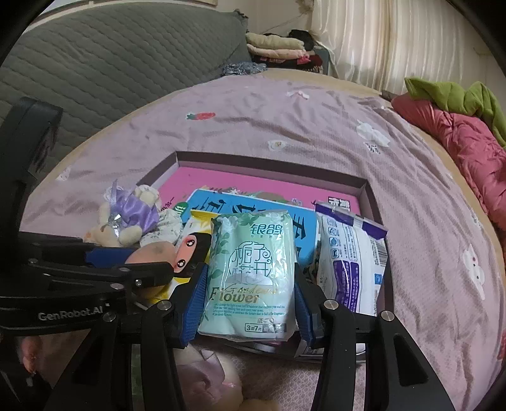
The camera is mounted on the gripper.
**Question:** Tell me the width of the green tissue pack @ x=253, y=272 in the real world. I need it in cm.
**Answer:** 4.7 cm

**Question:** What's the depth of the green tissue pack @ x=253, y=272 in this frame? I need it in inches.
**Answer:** 3.9 in

